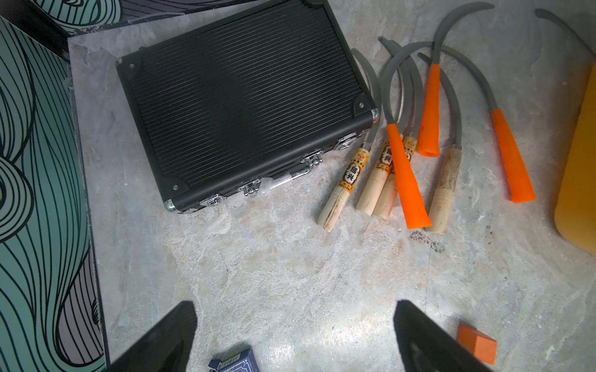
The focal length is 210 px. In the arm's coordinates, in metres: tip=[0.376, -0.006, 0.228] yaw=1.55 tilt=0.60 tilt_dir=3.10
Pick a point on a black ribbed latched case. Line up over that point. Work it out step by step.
Black ribbed latched case: at (247, 95)
Going straight down, the gripper lands at: (291, 246)
Error right in the picture ≈ -0.059 m
Error up in the picture ≈ 0.188 m
Picture right, in the arm's axes = (cos(yaw), sin(yaw)) = (cos(1.55), sin(1.55)) = (0.021, 1.000)
Picture up, in the arm's axes = (-sin(yaw), cos(yaw)) = (-1.000, 0.021)
Move = error right × picture right + error up × picture up = -0.059 × (0.021, 1.000) + 0.188 × (-1.000, 0.021) = (-0.189, -0.055) m
New position = tip + move = (0.376, -0.006) + (-0.189, -0.055) = (0.187, -0.061) m
Length of the move = √((-0.189)² + (-0.055)²) = 0.197 m
Lined up to begin with (within 0.02 m)? 0.197 ≥ 0.02, so no
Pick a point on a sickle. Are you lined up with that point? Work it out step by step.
Sickle: at (429, 127)
Going straight down, the gripper lands at: (291, 246)
Error right in the picture ≈ 0.213 m
Error up in the picture ≈ 0.170 m
Picture right, in the arm's axes = (cos(yaw), sin(yaw)) = (cos(1.55), sin(1.55)) = (0.021, 1.000)
Picture up, in the arm's axes = (-sin(yaw), cos(yaw)) = (-1.000, 0.021)
Move = error right × picture right + error up × picture up = 0.213 × (0.021, 1.000) + 0.170 × (-1.000, 0.021) = (-0.166, 0.217) m
New position = tip + move = (0.376, -0.006) + (-0.166, 0.217) = (0.210, 0.211) m
Length of the move = √((-0.166)² + 0.217²) = 0.273 m
Lined up (within 0.02 m)? 0.273 ≥ 0.02, so no
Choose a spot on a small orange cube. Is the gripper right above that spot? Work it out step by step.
Small orange cube: at (476, 343)
Going straight down, the gripper lands at: (291, 246)
Error right in the picture ≈ 0.248 m
Error up in the picture ≈ -0.116 m
Picture right, in the arm's axes = (cos(yaw), sin(yaw)) = (cos(1.55), sin(1.55)) = (0.021, 1.000)
Picture up, in the arm's axes = (-sin(yaw), cos(yaw)) = (-1.000, 0.021)
Move = error right × picture right + error up × picture up = 0.248 × (0.021, 1.000) + (-0.116) × (-1.000, 0.021) = (0.121, 0.246) m
New position = tip + move = (0.376, -0.006) + (0.121, 0.246) = (0.497, 0.240) m
Length of the move = √(0.121² + 0.246²) = 0.274 m
Lined up (within 0.02 m)? 0.274 ≥ 0.02, so no
